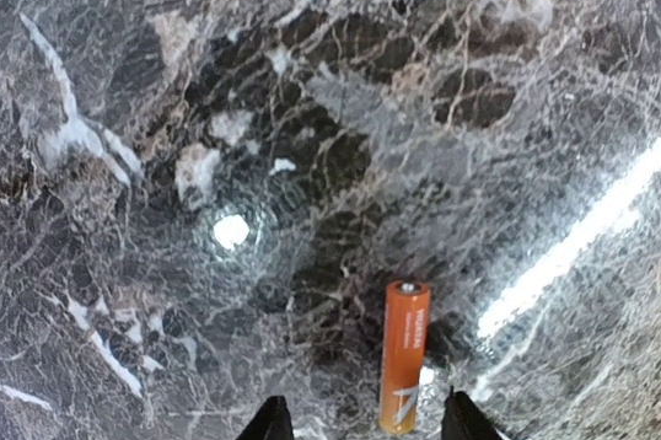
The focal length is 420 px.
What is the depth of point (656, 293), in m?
0.100
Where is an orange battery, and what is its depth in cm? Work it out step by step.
Pixel: (404, 355)
Endpoints: (382, 356), (423, 359)
Apparent span = √((423 - 382)² + (359 - 356)²) = 41 px
Physical span ≈ 1.0 cm
Distance = focal length × physical span / apparent span = 420 × 1.0 / 41 = 10.2 cm
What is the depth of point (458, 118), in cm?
9.5
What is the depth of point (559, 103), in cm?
9.3
